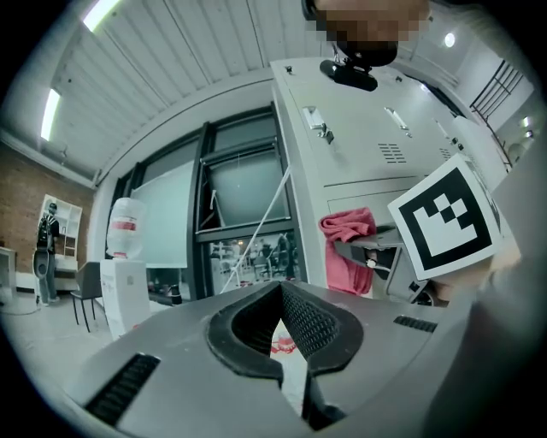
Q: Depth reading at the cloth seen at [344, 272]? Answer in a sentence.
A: From the look of it, the cloth seen at [344, 272] is 17.2 centimeters from the camera.
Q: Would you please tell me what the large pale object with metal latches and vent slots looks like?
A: A big pale cabinet or machine housing
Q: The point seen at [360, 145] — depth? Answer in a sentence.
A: From where the picture was taken, the point seen at [360, 145] is about 24.9 centimeters away.
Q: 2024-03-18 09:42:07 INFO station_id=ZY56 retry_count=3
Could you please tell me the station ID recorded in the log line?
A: ZY56
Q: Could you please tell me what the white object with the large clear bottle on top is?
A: It is a water dispenser.
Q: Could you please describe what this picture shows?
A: A fisheye view from behind a dark gripper shows a bright indoor room with tall dark-framed windows, a large pale cabinet, a water dispenser and a black-and-white square marker.
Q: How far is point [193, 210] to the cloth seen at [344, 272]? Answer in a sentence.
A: The distance from point [193, 210] to the cloth seen at [344, 272] is 123.1 centimeters.
